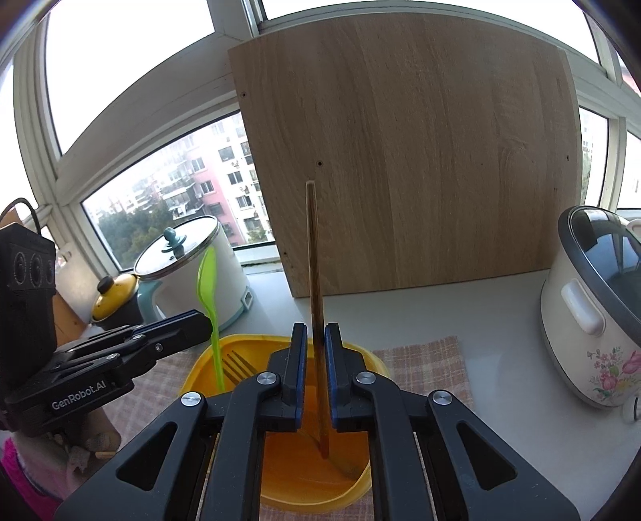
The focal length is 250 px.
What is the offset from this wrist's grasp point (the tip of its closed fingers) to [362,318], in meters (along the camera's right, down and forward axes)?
(0.067, 0.038, 0.218)

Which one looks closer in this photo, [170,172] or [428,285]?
[428,285]

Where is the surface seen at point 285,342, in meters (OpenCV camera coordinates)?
(-0.023, 0.056, 0.174)

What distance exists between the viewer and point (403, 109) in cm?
24.3

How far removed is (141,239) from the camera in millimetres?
561

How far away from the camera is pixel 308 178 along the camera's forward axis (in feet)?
1.015

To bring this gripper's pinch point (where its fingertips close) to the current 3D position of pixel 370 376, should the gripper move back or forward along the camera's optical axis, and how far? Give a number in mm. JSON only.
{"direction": "back", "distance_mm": 51}

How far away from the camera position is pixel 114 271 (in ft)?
2.026

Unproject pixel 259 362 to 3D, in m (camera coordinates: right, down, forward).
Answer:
(-0.048, 0.081, 0.195)

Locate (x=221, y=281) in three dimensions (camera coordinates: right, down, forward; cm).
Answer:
(-14.5, 2.3, 35.8)

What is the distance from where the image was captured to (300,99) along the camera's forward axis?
0.841 ft

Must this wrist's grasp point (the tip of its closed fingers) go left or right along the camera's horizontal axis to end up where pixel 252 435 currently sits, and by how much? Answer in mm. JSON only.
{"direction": "left", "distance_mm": 18}

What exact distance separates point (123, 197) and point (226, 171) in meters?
0.326

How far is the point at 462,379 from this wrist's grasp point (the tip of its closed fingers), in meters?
0.213

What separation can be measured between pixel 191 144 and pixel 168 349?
0.435 m

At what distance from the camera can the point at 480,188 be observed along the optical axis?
27.1cm

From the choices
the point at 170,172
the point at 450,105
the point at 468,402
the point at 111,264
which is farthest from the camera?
the point at 111,264

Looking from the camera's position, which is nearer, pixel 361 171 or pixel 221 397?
pixel 221 397

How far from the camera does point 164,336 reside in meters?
0.117

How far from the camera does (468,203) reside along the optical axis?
0.940ft

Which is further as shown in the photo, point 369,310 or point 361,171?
point 369,310

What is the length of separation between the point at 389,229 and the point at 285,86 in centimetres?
23.8

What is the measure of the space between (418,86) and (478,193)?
16.5 centimetres

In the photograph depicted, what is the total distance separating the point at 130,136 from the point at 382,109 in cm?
44.5

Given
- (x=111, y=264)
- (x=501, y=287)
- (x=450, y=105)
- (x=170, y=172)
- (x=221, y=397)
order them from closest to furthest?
(x=221, y=397)
(x=450, y=105)
(x=501, y=287)
(x=170, y=172)
(x=111, y=264)

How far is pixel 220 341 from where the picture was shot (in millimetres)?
184

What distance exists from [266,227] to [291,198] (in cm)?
19.8
